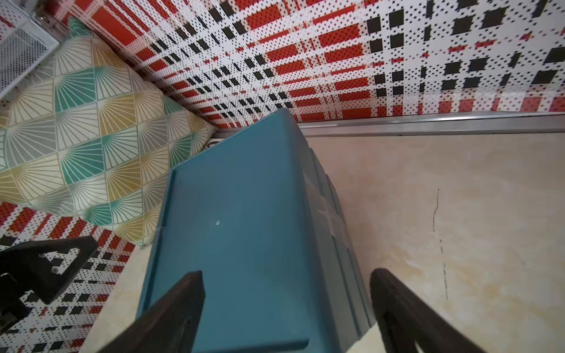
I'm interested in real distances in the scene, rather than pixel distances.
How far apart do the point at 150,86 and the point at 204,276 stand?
21.53 inches

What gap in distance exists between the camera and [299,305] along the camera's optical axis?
12.9cm

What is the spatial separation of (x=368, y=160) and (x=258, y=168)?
0.274 m

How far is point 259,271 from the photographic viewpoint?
0.505ft

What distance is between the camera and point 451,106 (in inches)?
14.59

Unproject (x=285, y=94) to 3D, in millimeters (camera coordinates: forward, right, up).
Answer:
(496, 4, 185)

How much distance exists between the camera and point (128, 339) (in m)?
0.058

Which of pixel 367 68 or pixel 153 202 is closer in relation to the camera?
pixel 367 68

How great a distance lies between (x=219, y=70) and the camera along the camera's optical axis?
0.487 m

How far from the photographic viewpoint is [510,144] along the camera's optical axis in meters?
0.301

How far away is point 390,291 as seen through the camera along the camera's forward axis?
8.0 centimetres

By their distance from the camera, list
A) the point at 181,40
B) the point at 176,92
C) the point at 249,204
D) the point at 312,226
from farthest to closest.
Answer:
the point at 176,92 > the point at 181,40 > the point at 249,204 > the point at 312,226

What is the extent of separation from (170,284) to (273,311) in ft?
0.383

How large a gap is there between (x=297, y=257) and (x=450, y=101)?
1.370 feet

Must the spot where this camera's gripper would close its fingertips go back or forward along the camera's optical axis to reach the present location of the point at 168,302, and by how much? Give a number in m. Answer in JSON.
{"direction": "back", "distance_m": 0.023}

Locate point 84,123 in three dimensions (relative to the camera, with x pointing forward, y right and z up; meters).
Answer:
(0.434, -0.439, 0.102)

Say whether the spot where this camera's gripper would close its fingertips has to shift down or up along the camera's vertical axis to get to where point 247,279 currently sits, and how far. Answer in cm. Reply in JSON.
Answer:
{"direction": "down", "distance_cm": 2.7}

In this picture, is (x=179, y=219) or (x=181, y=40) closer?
(x=179, y=219)

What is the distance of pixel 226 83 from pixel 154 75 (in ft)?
0.804

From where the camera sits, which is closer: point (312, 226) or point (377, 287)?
point (377, 287)

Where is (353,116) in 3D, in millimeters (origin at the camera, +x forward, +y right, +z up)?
(485, 170, 130)

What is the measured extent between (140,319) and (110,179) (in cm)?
54.7

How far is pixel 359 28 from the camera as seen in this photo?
1.033ft

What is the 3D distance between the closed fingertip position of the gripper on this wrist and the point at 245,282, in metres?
0.074

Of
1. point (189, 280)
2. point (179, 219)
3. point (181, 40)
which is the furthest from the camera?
point (181, 40)

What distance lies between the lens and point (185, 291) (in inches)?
3.16

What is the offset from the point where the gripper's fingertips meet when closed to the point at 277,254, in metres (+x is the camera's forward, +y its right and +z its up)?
(0.058, -0.005, -0.007)
